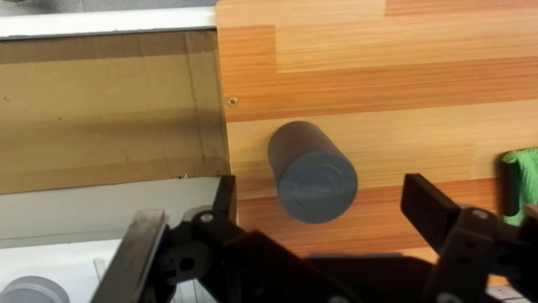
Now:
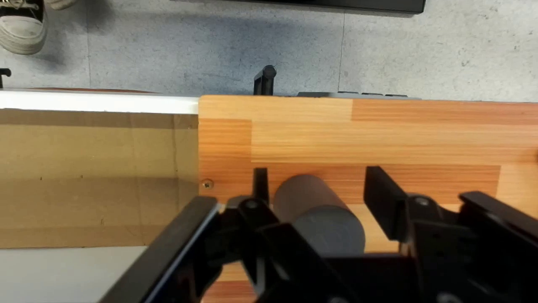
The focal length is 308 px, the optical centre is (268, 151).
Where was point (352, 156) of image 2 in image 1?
[386, 58]
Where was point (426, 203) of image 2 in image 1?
on the gripper
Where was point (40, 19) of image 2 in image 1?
out of view
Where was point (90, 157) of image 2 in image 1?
[105, 92]
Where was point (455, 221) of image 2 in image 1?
on the gripper
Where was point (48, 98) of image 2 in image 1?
[53, 20]
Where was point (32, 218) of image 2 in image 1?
[59, 159]
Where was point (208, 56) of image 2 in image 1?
out of view
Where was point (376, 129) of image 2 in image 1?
[413, 24]
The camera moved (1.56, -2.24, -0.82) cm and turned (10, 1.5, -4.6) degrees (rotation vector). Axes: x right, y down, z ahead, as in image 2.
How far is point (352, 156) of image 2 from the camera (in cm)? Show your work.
Match in image 1: (386, 58)
Lens distortion: small
Corrected for the turn = (386, 58) rotated by (-10, -1.5, 4.6) degrees = (378, 124)
Disparity in y = 124 − 156 = -32 px
Pixels from centre = 124 − 151 = -27 px
Depth = (focal length × move down − pixels from centre × move ahead) / disparity = (308 × (-2.24) − (-27) × (-0.82)) / (-32) = (-689.92 − 22.14) / (-32) = -712.06 / (-32) = 22.3 cm
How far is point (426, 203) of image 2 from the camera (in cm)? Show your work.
Match in image 1: it moves with the camera, so can't triangulate
Depth ≈ 12.3 cm
